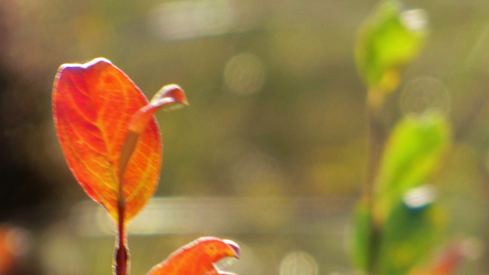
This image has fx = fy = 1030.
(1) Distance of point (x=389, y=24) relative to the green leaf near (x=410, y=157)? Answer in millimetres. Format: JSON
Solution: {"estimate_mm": 29}
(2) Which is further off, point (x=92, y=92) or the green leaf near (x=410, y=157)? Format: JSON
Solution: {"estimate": "green leaf near (x=410, y=157)"}
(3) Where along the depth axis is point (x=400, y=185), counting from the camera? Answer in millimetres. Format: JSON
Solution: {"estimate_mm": 221}
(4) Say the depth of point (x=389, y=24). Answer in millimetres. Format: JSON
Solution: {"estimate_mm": 208}
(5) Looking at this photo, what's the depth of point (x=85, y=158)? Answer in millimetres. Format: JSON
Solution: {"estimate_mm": 146}
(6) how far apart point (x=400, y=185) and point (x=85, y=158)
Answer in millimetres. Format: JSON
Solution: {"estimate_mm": 90}
